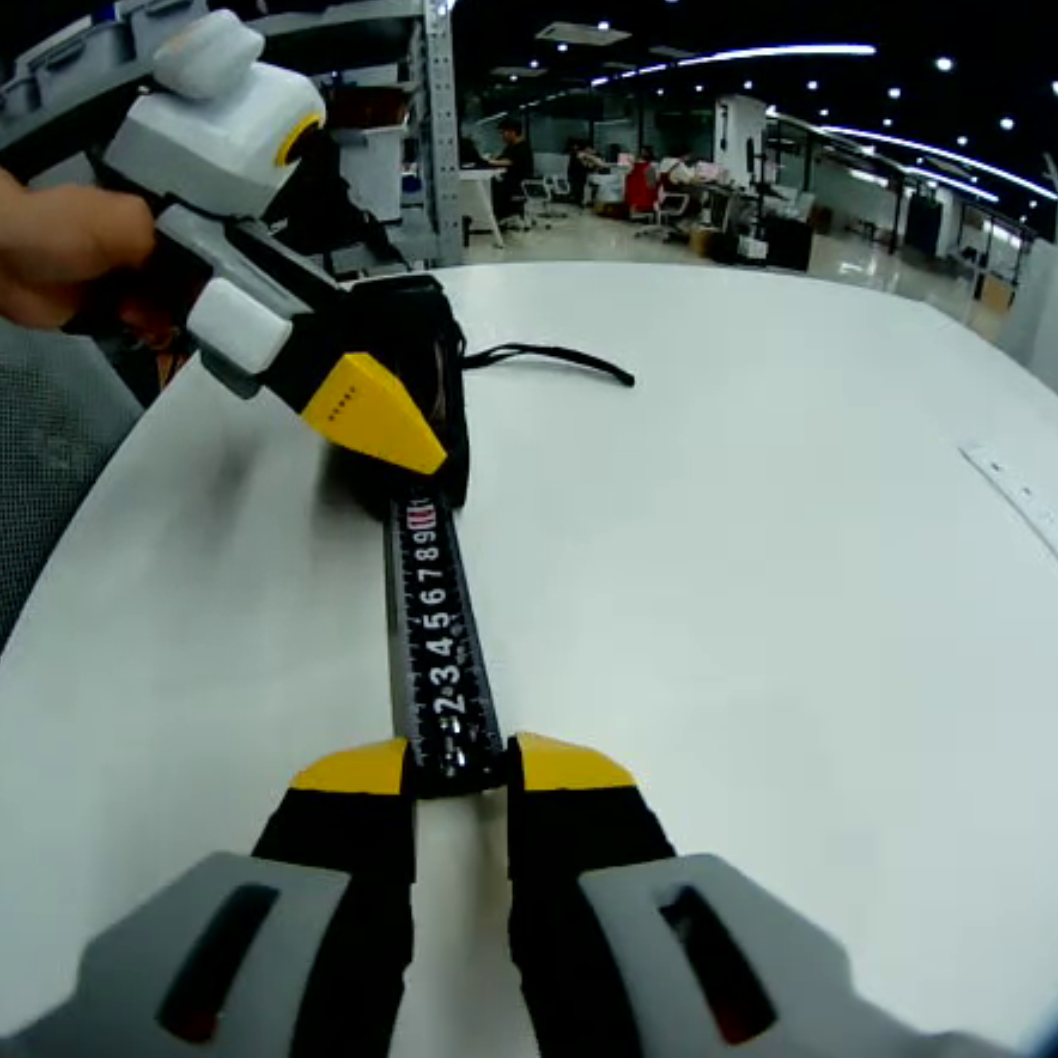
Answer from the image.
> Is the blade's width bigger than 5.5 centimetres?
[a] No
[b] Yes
a
